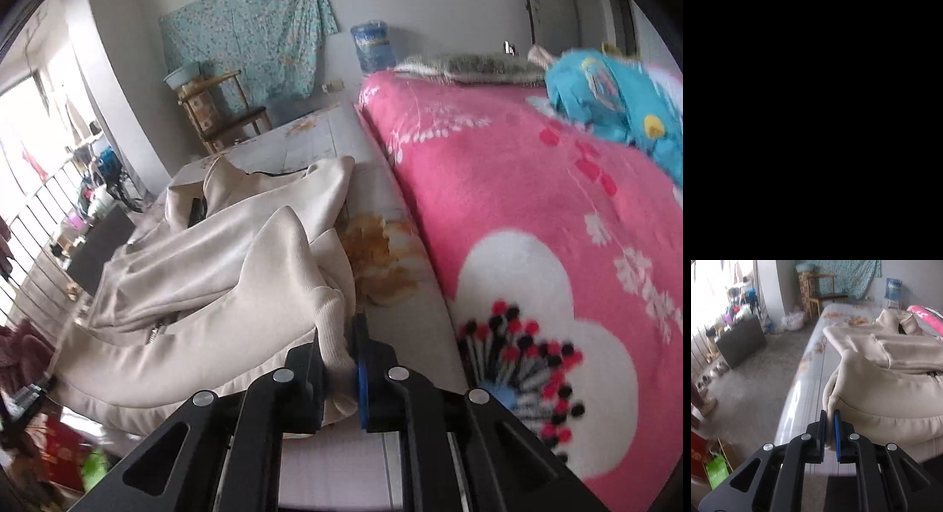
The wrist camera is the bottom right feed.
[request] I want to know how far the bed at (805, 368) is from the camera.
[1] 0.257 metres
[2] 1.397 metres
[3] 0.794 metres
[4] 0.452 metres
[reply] 1
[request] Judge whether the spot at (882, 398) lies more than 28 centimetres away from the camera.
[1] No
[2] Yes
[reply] 1
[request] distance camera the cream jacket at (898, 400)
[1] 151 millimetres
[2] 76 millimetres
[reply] 1
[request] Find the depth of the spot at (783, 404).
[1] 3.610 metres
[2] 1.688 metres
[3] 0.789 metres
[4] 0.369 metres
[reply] 3
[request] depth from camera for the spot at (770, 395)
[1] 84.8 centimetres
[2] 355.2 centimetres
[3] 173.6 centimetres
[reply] 1
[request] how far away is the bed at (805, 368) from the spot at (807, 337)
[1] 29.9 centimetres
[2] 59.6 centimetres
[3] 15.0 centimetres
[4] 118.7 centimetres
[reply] 4
